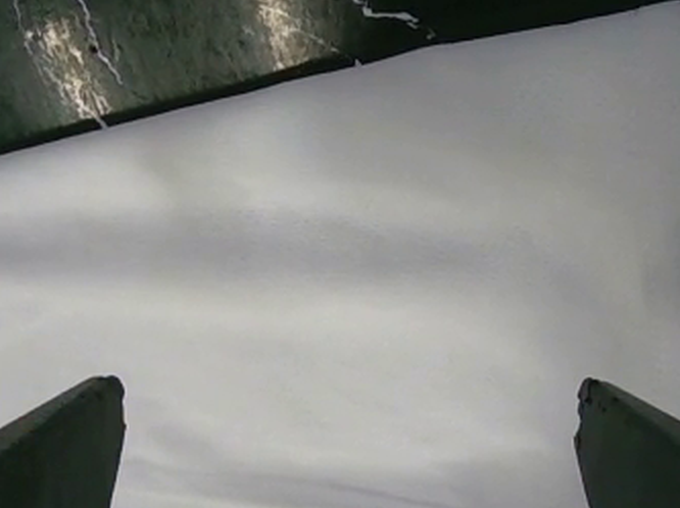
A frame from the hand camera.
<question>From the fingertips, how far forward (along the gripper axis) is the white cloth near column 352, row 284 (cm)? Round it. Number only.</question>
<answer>4</answer>
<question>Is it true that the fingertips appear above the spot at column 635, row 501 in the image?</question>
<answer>yes</answer>
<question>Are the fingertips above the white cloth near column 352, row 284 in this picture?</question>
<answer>no</answer>
